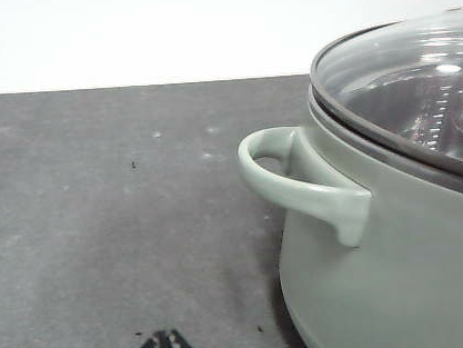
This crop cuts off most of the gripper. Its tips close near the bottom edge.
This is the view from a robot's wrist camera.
1. Is the lid near (430, 108) located on the left relative to the gripper in this image? (yes/no)
no
2. Up-down offset from the TCP line to the lid near (430, 108), per the wrist camera? Tell me briefly.
A correction of 1.7 inches up.
3. What's the along-axis gap between the gripper tips and the lid near (430, 108)? Tell me briefly.
7.9 inches more.
